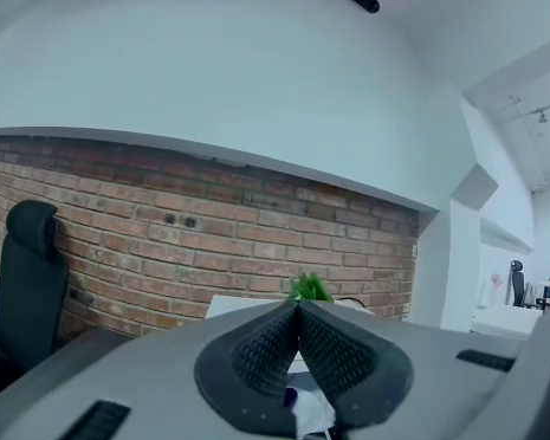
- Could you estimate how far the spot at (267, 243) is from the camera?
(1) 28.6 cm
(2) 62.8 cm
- (2)
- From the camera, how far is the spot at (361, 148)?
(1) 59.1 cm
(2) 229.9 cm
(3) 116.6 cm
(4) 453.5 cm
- (1)
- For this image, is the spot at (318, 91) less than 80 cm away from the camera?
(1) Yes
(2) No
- (1)
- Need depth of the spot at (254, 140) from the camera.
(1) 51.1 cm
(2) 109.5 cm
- (1)
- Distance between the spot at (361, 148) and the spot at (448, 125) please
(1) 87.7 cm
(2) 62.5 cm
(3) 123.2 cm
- (2)
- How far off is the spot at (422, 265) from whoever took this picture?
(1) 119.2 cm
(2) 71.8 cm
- (2)
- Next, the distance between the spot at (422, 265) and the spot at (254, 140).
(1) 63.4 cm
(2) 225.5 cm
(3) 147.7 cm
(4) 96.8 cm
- (4)
